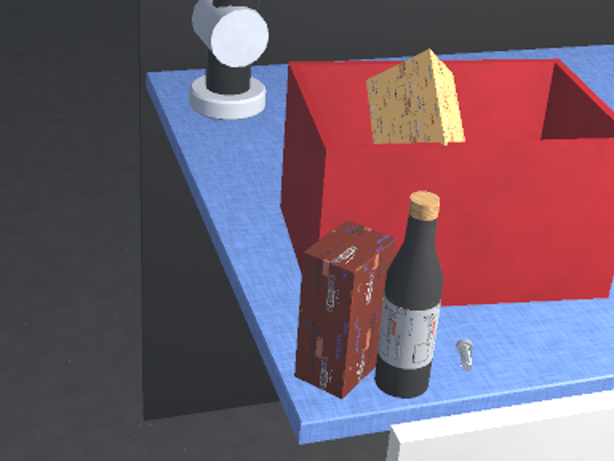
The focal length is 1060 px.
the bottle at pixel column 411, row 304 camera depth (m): 1.10
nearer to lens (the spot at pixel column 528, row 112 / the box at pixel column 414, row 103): box at pixel column 414, row 103
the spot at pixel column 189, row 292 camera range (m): 2.17
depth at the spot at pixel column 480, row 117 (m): 1.48
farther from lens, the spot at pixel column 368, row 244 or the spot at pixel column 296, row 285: spot at pixel column 296, row 285
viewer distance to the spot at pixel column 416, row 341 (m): 1.13
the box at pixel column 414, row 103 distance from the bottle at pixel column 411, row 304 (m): 0.28
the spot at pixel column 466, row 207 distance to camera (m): 1.25
